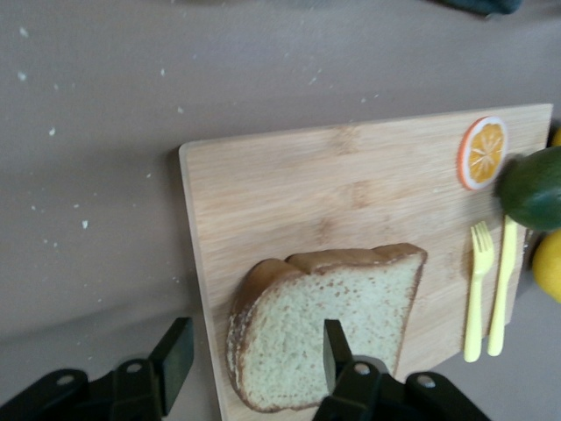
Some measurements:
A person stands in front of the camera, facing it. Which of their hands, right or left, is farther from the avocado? right
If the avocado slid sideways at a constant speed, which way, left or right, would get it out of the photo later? left
